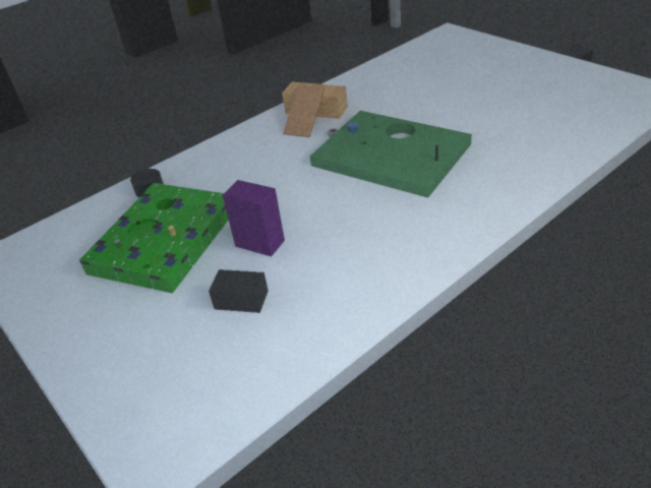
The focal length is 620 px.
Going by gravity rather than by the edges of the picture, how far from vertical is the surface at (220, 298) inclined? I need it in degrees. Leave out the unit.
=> 0
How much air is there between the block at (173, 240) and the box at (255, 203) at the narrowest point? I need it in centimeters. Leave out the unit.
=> 3.5
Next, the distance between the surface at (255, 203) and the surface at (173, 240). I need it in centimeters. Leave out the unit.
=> 12.7
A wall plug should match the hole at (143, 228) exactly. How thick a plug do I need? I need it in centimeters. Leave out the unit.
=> 3.9
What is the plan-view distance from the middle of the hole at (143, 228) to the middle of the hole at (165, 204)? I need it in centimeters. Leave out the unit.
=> 5.2
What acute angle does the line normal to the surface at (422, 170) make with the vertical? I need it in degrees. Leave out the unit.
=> 0
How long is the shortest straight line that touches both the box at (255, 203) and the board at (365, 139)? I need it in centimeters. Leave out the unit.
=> 15.8
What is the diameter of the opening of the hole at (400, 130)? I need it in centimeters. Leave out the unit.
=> 4.5
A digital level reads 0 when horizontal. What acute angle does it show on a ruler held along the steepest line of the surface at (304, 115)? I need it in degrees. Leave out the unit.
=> 30
